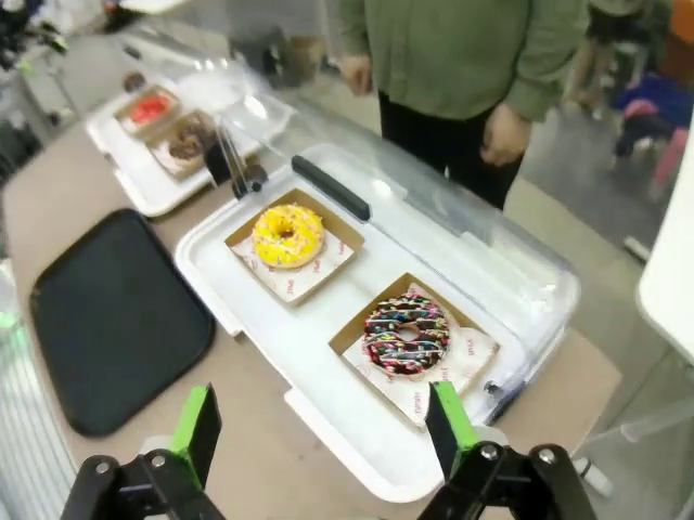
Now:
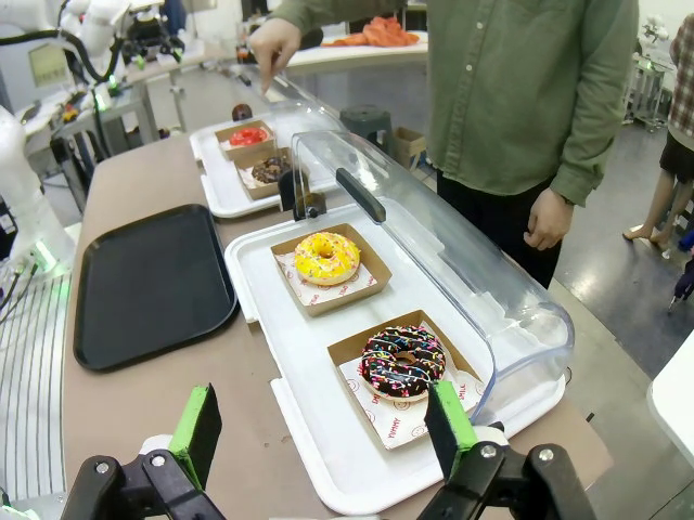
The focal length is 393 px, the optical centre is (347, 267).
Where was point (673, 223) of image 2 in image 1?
[600, 84]
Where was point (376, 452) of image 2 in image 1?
[409, 431]
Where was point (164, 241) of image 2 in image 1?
[104, 263]
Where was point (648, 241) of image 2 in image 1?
[577, 103]
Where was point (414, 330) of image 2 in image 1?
[410, 300]
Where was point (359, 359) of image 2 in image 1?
[362, 341]
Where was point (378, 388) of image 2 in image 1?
[393, 371]
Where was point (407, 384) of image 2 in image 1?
[420, 360]
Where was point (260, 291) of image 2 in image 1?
[231, 294]
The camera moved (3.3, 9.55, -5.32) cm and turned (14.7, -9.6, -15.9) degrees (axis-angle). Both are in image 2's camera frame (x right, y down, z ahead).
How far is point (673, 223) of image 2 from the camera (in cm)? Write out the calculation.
In image 1: (600, 84)
Lens distortion: too large to triangulate
Depth by eye ≈ 148.1 cm
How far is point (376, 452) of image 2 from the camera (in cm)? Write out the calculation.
In image 1: (409, 431)
Lens distortion: too large to triangulate
Depth by eye ≈ 37.4 cm
